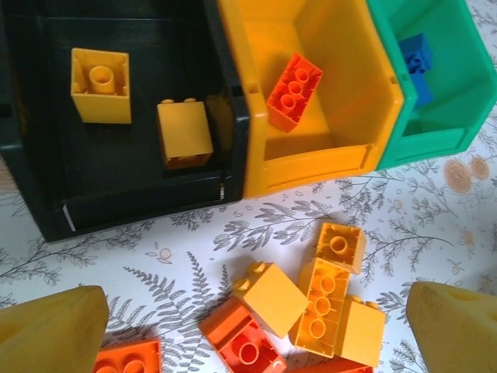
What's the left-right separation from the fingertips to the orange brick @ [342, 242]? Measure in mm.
Right by 71 millimetres.
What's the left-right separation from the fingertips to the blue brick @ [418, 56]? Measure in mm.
Right by 152 millimetres.
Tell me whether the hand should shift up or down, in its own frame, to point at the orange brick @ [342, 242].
Down.
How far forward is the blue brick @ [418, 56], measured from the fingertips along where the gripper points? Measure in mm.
234 millimetres.
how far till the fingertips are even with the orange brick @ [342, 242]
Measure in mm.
130 millimetres.
